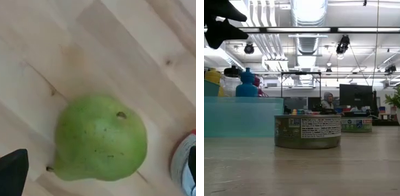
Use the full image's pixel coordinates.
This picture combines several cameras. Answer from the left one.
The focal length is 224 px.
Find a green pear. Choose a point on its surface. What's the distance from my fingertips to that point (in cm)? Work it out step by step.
Where the fingertips would meet: pixel (113, 160), depth: about 10.9 cm
Green pear: pixel (100, 139), depth: about 17.1 cm
Forward = object depth - fingertip depth = 17.1 - 10.9 = 6.2 cm
Right of the fingertips: about -0.5 cm
Down from the fingertips: about -0.5 cm
Straight-line distance = sqrt(forward^2 + right^2 + down^2) = sqrt(6.2^2 + (-0.5)^2 + (-0.5)^2) = 6.2 cm
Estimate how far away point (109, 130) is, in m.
0.173
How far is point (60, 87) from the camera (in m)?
0.220
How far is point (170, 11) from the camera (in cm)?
21.4
